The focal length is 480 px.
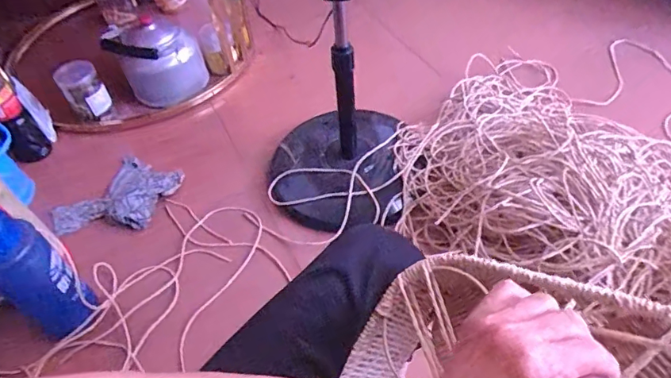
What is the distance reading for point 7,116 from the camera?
1050mm

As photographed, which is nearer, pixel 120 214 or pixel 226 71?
pixel 120 214

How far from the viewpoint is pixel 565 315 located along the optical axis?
1.027ft

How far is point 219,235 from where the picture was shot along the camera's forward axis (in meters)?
1.011

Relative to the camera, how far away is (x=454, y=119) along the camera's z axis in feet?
3.585

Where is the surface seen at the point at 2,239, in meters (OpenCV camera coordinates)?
(-0.498, 0.075, 0.718)

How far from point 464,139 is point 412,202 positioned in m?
0.200

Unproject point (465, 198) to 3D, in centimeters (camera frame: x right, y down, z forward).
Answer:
(24.3, 1.9, 90.0)

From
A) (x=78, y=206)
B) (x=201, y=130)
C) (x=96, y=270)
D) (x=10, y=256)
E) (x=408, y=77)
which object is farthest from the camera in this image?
(x=408, y=77)

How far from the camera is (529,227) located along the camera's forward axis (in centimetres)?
82.0

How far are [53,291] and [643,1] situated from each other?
175.5cm

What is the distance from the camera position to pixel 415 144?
3.571 feet

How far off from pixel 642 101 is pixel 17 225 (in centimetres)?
132.2

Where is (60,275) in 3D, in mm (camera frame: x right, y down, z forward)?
(-455, 142, 793)

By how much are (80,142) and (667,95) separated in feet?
4.760

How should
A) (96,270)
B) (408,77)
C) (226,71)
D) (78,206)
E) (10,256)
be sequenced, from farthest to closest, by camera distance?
(408,77)
(226,71)
(78,206)
(96,270)
(10,256)

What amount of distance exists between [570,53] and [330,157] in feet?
3.670

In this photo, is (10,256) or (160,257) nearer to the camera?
(10,256)

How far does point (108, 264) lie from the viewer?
0.971m

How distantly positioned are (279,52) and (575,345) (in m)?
1.220

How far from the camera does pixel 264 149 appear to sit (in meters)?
1.190

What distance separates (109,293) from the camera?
939 millimetres

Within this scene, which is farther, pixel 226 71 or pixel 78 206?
pixel 226 71
